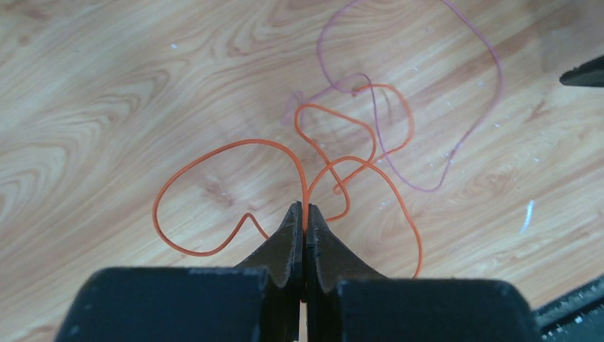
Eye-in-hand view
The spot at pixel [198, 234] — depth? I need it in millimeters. Depth: 270 mm.
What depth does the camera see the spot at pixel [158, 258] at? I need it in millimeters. Looks like 274 mm.
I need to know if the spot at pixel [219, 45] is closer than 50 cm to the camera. Yes
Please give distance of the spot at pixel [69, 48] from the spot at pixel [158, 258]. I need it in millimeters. I'd say 180 mm.
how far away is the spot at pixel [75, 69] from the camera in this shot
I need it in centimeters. Somewhere near 22.5 cm.
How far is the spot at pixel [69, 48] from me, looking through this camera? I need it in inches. That's 8.7 in.
